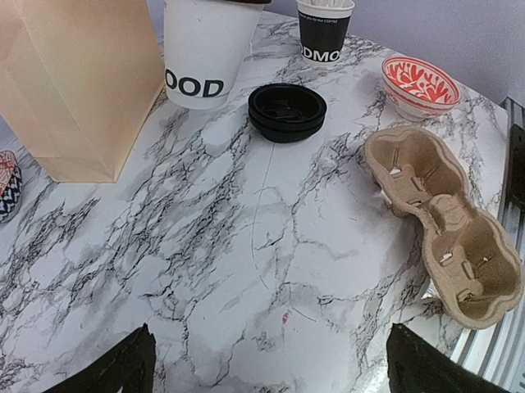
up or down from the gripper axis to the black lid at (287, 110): Up.
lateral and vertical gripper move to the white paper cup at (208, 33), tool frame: Left: 4.4 centimetres, up: 12.6 centimetres.
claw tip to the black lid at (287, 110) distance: 27.9 centimetres.
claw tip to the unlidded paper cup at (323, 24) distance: 40.1 centimetres.
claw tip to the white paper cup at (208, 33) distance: 19.5 centimetres.
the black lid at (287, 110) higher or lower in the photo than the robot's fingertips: Higher.
